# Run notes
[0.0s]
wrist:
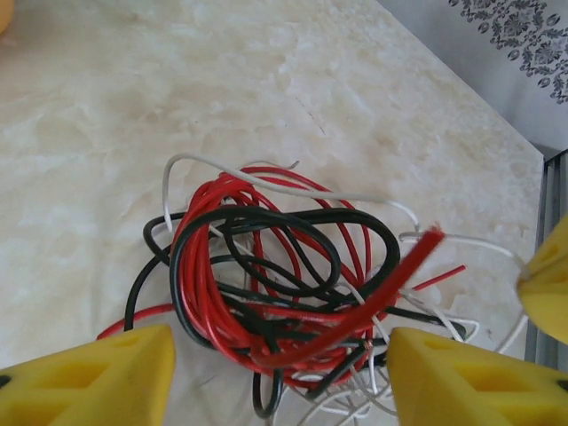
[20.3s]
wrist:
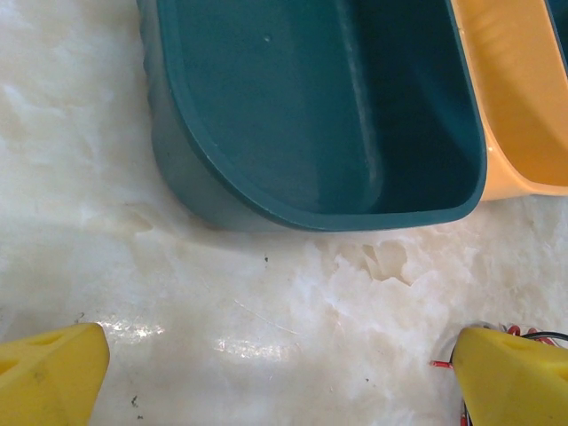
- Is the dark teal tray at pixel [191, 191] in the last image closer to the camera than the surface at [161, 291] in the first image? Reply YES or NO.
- YES.
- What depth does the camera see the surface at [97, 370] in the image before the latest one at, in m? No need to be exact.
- 0.07 metres.
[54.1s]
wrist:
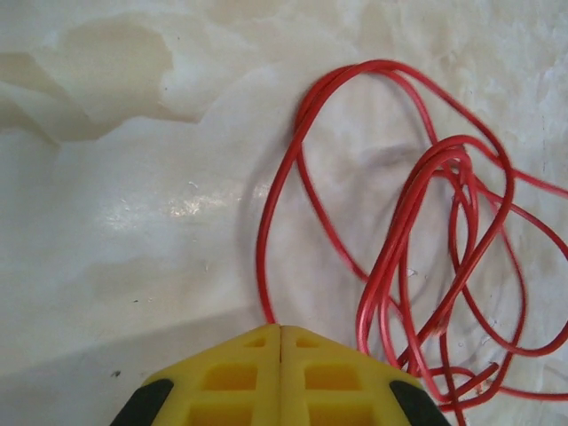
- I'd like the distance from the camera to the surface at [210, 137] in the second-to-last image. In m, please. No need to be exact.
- 0.09 metres.
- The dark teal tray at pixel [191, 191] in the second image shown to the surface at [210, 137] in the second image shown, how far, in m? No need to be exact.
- 0.04 metres.
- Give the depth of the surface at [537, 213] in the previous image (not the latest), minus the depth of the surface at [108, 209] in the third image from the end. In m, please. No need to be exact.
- 0.19 metres.
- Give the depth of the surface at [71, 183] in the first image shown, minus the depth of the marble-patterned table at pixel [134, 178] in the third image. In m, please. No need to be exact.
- 0.07 metres.
